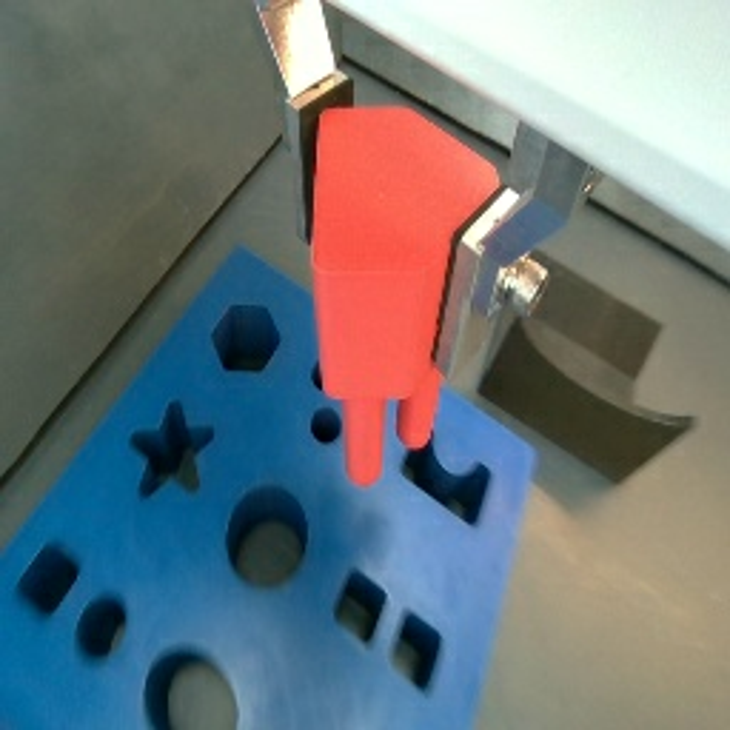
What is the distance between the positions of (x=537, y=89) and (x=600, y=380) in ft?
1.134

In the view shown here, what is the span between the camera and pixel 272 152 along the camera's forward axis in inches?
17.26

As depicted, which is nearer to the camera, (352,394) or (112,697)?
(352,394)

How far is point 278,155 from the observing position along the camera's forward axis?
43.8 cm

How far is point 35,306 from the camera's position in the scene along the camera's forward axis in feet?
0.921

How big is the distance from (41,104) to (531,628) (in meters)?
0.395

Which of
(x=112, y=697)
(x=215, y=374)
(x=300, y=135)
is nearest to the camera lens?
(x=300, y=135)

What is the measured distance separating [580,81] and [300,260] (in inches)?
13.15

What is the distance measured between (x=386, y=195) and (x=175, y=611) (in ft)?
0.606

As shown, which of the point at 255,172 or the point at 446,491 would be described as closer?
the point at 446,491

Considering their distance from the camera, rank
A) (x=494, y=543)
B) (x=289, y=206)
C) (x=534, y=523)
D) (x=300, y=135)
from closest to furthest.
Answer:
(x=300, y=135)
(x=494, y=543)
(x=534, y=523)
(x=289, y=206)

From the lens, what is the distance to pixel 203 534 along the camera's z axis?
234 mm

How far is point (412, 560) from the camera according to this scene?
0.799 feet

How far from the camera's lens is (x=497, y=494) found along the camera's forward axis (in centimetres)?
26.6

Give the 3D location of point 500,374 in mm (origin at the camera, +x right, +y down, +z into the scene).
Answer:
(107, 4, 333)

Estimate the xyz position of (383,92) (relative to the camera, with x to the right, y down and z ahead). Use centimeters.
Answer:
(3.0, -23.1, 49.6)

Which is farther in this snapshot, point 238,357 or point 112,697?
point 238,357

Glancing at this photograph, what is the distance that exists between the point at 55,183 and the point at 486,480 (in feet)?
1.011

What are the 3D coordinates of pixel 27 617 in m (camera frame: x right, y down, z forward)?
(-0.156, 0.088, 0.209)

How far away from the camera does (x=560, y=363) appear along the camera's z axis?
0.993 ft

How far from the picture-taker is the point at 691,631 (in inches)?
11.79

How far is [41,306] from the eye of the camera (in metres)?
0.283

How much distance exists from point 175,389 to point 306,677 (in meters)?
0.143
